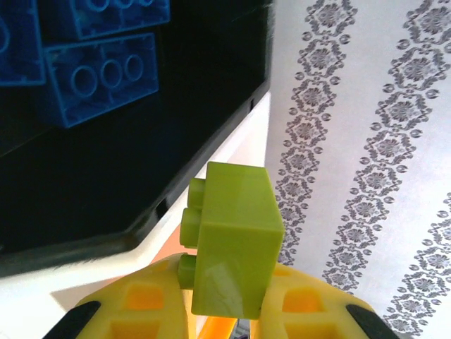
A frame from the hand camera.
Q1. Give me the longest visible dimension of the lime green studded plastic brick at (232, 222). (in centimeters) Answer in JSON.
A1. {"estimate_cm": 4.4}

Q2. Would the lime green studded plastic brick at (232, 222) make it through a 6.2 cm-wide passage? Answer in JSON.
A2. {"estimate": true}

Q3. How wide is the blue brick at (96, 77) from the gripper's point of view? (in centimeters) Answer in JSON.
A3. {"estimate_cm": 3.1}

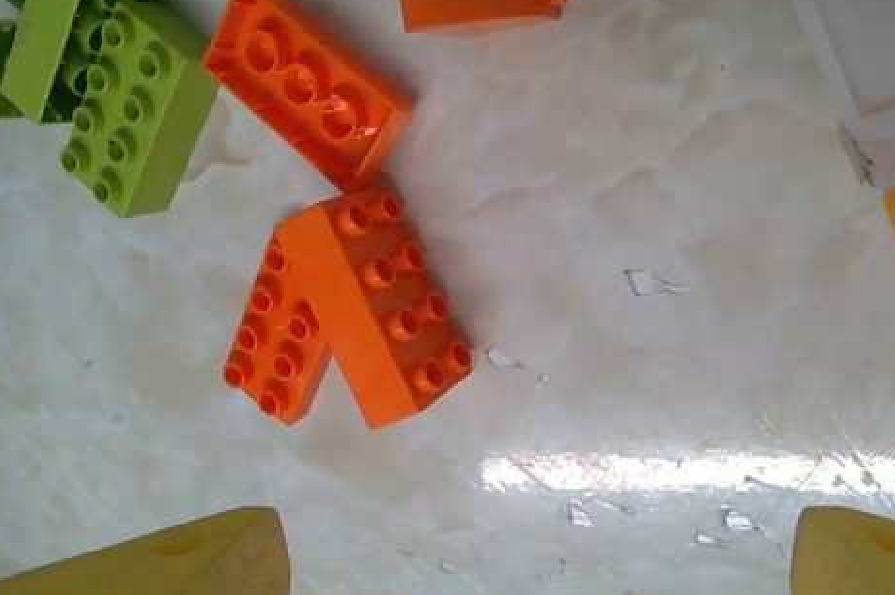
Q4. Give me the longest visible dimension of the green brick at (138, 122). (in centimeters) Answer in JSON.
A4. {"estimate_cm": 6.7}

